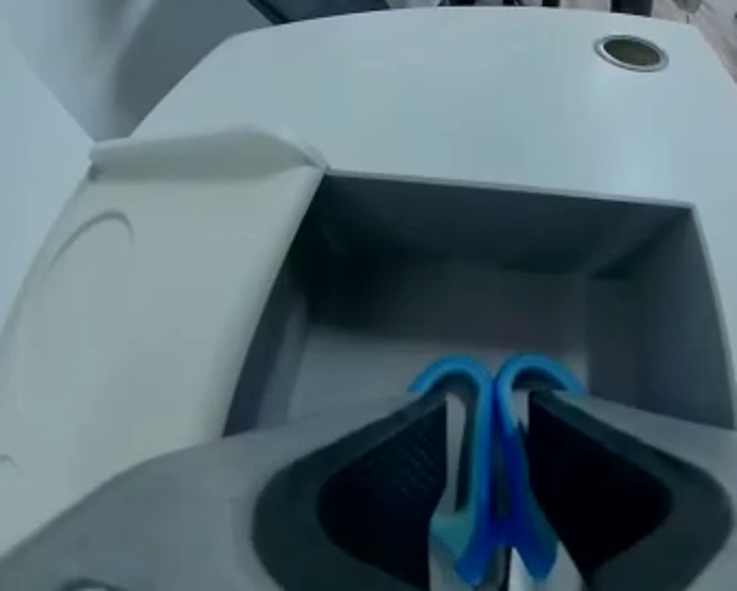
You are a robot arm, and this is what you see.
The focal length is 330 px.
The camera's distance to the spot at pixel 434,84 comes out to 8in.
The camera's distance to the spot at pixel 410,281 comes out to 7in.
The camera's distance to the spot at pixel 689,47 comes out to 5in.
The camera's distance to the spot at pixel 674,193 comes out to 5in.
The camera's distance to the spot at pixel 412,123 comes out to 8in.
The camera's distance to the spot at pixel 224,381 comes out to 4in.
